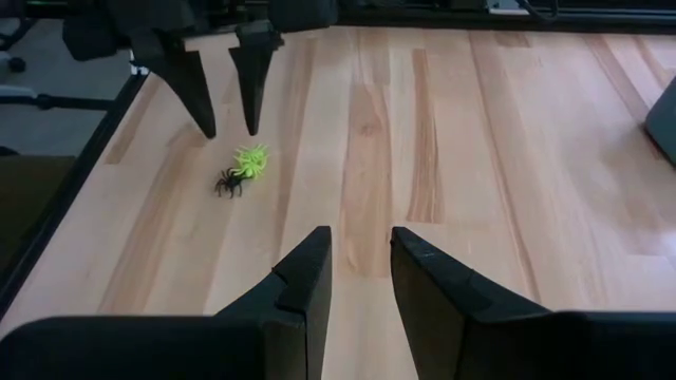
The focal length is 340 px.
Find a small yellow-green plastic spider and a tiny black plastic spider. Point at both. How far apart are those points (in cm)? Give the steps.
Small yellow-green plastic spider: pixel (251, 157), depth ≈ 31.5 cm
Tiny black plastic spider: pixel (230, 179), depth ≈ 30.2 cm
Difference across the image ≈ 2.6 cm
Depth difference = 31.5 − 30.2 = 1.3 cm
Total distance = √(difference across the image² + depth difference²) = √(2.6² + 1.3²) = 2.9 cm
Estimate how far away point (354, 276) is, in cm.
25.3
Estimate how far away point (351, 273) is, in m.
0.254
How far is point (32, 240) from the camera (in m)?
0.270
